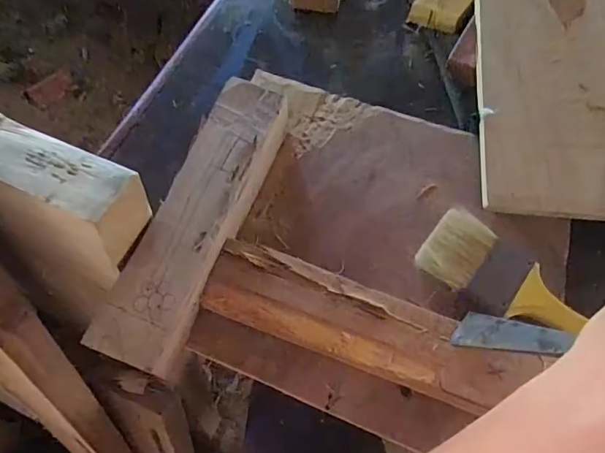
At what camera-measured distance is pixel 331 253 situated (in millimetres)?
317

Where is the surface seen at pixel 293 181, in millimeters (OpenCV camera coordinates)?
(-7, -32, 338)

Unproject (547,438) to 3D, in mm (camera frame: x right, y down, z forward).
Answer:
(78, 67, 148)

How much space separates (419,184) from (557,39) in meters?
0.160

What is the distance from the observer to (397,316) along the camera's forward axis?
0.901 feet

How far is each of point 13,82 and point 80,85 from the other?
0.555ft

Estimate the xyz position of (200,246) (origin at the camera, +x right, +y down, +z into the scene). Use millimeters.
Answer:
(-59, 12, 271)

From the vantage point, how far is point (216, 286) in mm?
286

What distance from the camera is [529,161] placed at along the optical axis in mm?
329

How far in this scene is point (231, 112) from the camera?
308mm

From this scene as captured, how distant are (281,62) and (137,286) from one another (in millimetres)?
246

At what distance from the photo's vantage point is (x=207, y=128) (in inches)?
11.87

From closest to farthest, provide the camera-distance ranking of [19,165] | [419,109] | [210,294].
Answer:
[19,165]
[210,294]
[419,109]

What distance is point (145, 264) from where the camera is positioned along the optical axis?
267mm

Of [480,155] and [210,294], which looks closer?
[210,294]

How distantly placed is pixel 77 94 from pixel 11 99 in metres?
0.165

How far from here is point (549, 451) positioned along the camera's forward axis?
0.478ft

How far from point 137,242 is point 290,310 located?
9.8 centimetres

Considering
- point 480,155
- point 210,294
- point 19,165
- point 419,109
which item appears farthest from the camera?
point 419,109

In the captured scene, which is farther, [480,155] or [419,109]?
[419,109]

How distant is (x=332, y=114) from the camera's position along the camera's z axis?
36.4 centimetres

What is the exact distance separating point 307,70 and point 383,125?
9.9cm
